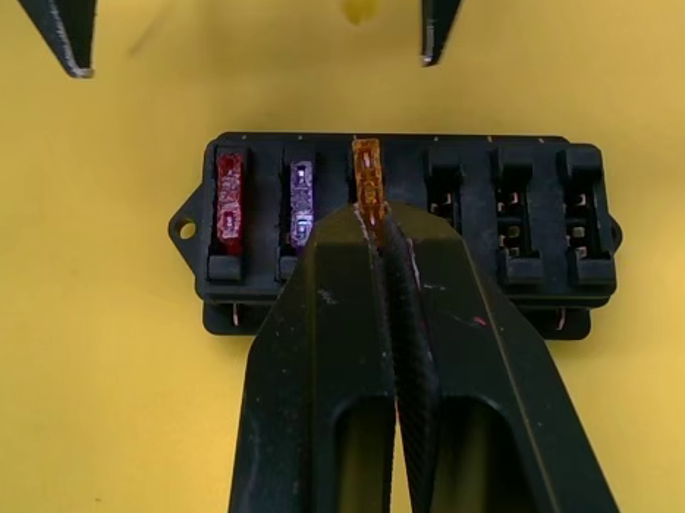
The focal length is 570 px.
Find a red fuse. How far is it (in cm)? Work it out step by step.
Pixel: (228, 223)
Edge pixels: (228, 254), (230, 154)
Apparent size = √((230 − 228)² + (254 − 154)²) = 100 px
Real size ≈ 2.1 cm
Distance from the camera = focal length × real size / apparent size = 570 × 2.1 / 100 = 12.0 cm
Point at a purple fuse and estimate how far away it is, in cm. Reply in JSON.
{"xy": [299, 172], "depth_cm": 12.2}
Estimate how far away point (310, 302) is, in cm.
6.8
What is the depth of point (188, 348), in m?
0.14
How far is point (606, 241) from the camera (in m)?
0.12
